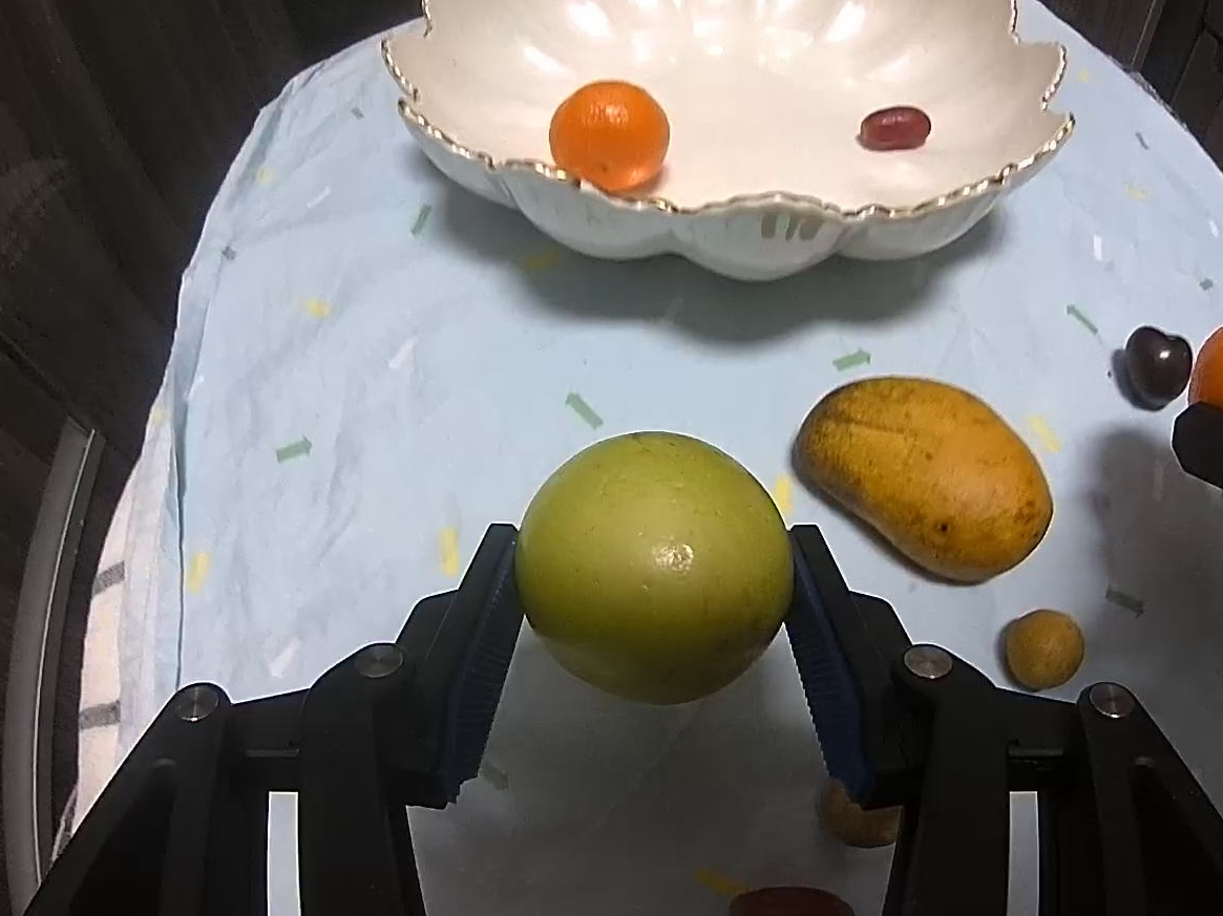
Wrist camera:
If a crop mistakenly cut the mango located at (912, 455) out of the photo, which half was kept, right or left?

left

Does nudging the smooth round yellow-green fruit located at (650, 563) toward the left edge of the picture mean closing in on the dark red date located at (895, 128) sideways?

no

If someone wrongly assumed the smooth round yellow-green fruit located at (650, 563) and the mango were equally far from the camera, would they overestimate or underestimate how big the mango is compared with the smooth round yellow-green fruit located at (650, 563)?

underestimate

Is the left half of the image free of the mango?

yes

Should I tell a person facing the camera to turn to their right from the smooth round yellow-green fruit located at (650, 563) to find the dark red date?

no

